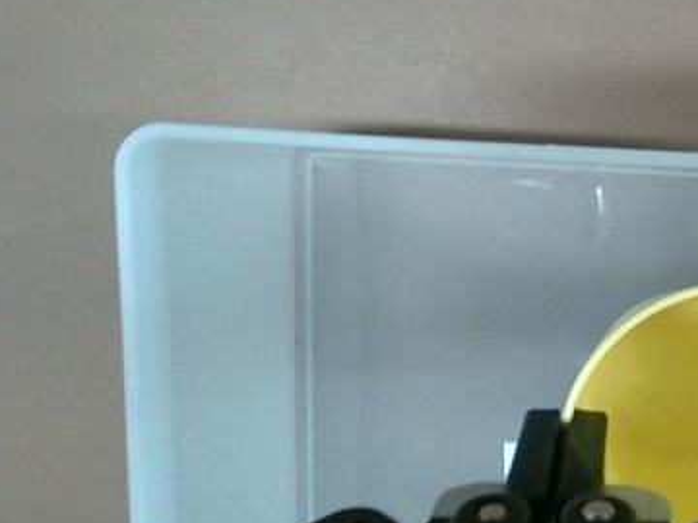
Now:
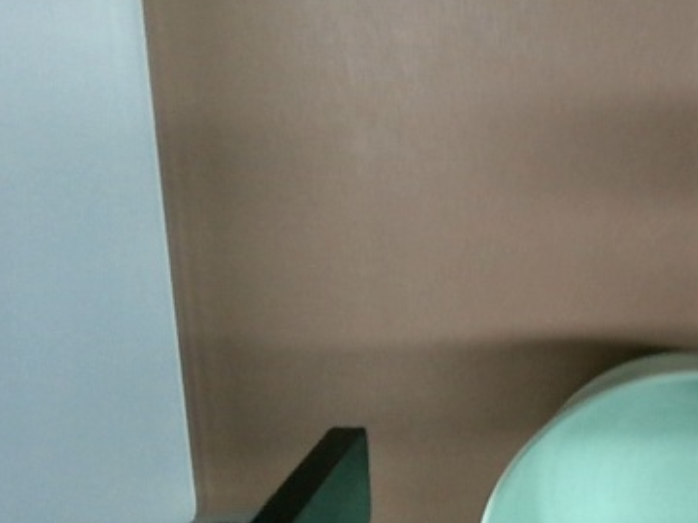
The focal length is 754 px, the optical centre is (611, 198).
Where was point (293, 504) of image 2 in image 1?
on the gripper
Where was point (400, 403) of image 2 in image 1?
out of view
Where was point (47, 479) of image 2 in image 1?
out of view
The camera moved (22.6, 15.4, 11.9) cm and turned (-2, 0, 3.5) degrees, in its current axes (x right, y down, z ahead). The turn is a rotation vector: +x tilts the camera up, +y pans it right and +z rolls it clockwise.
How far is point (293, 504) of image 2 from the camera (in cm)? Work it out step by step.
Same point in image 1: it moves with the camera, so can't triangulate
Depth ≈ 12.1 cm
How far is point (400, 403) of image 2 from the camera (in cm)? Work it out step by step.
Same point in image 1: out of view, so can't triangulate
Depth ≈ 24.1 cm
